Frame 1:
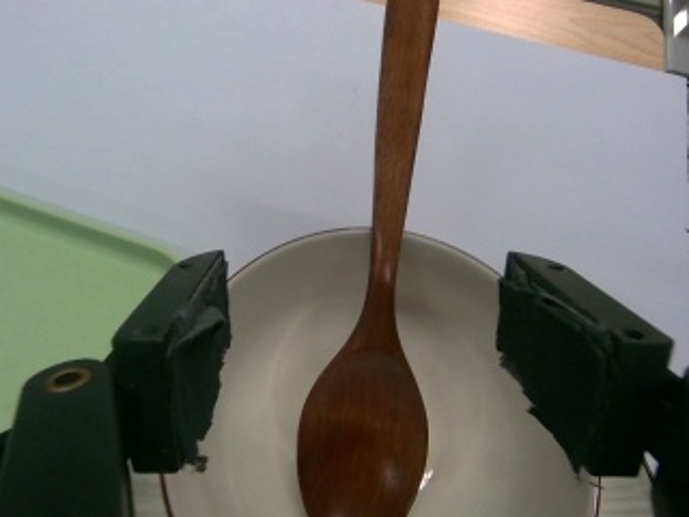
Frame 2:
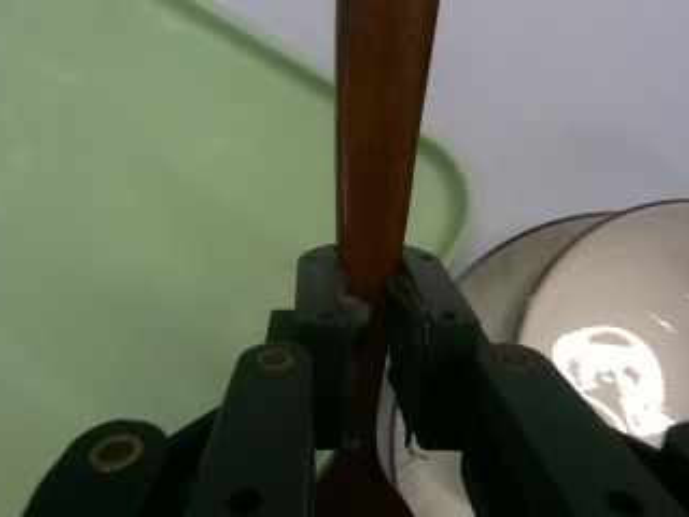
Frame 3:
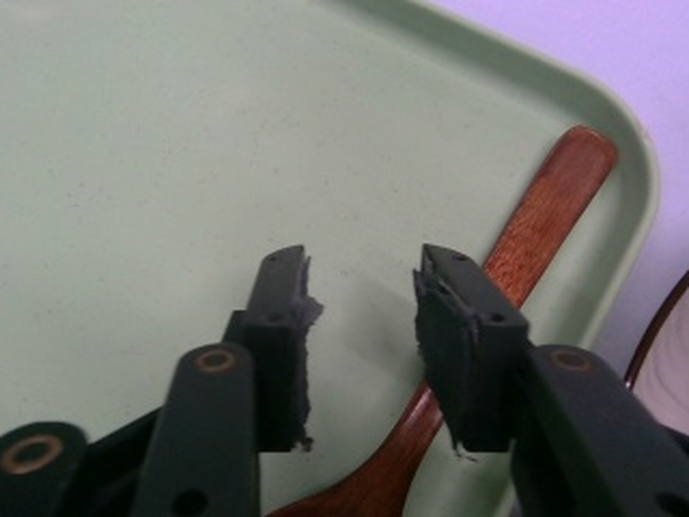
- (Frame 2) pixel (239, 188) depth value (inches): 8.7
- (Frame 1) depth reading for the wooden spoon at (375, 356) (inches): 6.0
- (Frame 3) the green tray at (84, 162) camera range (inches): 5.6
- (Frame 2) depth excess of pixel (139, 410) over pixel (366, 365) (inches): 4.1
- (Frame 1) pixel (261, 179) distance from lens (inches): 9.9
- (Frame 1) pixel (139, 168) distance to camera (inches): 9.8
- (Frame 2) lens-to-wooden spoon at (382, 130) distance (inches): 3.2
